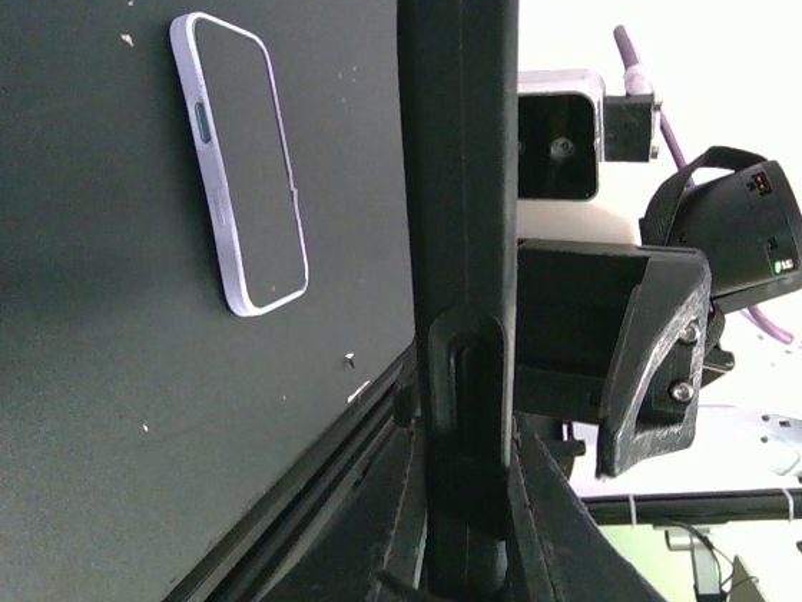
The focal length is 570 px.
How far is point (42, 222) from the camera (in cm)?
18.8
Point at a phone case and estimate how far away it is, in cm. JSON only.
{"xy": [239, 301], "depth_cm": 27.9}
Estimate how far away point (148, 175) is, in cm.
23.9
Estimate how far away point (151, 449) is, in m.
0.222
